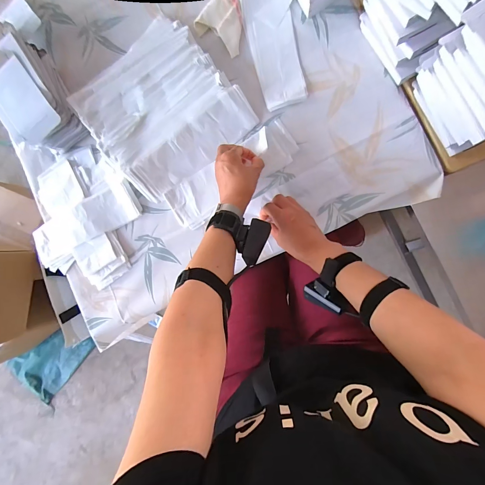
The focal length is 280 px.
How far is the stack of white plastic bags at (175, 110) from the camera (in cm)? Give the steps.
Edges: (118, 59), (209, 164)
Actual span ≈ 27.3 cm
Span in the image = √((209 − 118)² + (164 − 59)²) = 139 px
Distance from the camera = focal length × actual span / span in the image = 280 × 27.3 / 139 = 55.0 cm
